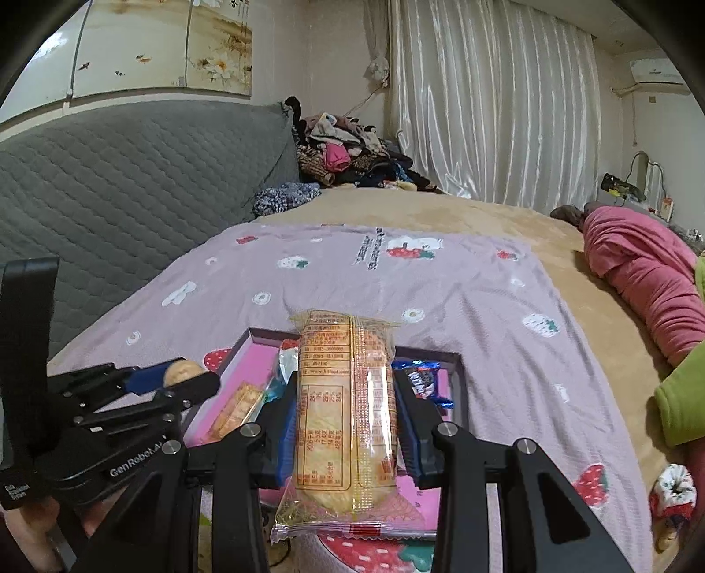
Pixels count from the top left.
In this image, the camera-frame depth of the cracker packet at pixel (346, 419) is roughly 9.2cm.
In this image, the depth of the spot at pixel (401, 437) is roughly 8.8cm.
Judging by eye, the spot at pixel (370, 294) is 48.1cm from the camera.
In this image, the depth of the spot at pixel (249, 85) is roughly 116.9cm.
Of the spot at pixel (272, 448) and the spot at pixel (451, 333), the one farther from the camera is the spot at pixel (451, 333).
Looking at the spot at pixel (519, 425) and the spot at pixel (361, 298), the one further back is the spot at pixel (361, 298).
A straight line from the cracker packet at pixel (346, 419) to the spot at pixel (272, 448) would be 3.0cm long.
